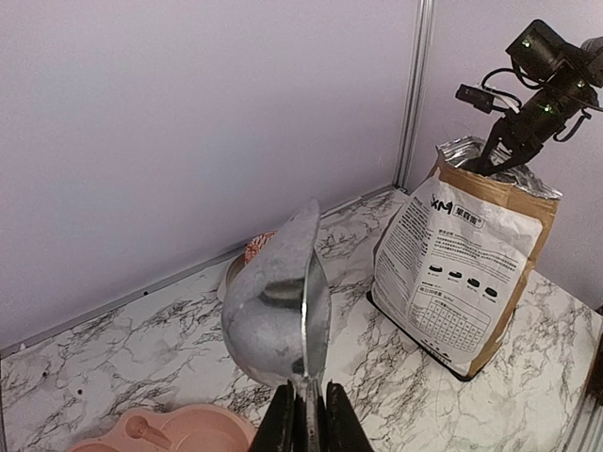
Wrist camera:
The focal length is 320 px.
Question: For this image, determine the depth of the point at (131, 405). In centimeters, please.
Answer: 38.4 cm

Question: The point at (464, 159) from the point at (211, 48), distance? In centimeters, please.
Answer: 44.1 cm

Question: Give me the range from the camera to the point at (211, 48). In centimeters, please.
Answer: 46.1 cm

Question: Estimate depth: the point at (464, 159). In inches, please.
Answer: 16.1 in

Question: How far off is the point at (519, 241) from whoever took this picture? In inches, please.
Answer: 12.7 in

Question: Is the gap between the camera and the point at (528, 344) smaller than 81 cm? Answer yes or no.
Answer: yes

